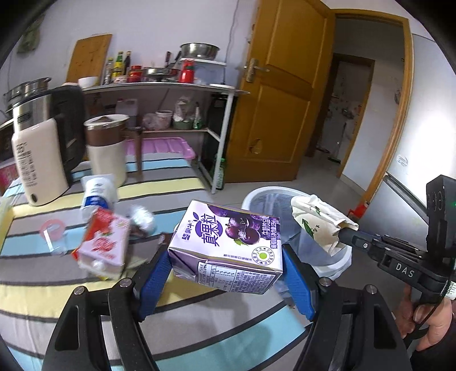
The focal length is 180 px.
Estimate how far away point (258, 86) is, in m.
1.011
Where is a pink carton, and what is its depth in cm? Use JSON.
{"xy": [104, 242], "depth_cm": 14.7}
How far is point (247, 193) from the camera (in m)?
1.355
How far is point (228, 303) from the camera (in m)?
0.174
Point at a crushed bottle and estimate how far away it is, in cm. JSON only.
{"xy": [97, 194], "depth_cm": 20.6}
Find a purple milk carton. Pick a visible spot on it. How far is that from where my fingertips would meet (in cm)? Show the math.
Where the fingertips would meet: pixel (225, 244), depth ≈ 13.1 cm
Purple milk carton: pixel (228, 242), depth ≈ 10.8 cm
Ahead = object depth - fingertip depth = 10.8 - 13.1 = -2.3 cm
Right of the fingertips ≈ 0.2 cm
Down from the fingertips ≈ -0.8 cm
Straight-line distance = √(ahead² + right² + down²) = √((-2.3)² + 0.2² + (-0.8)²) = 2.4 cm
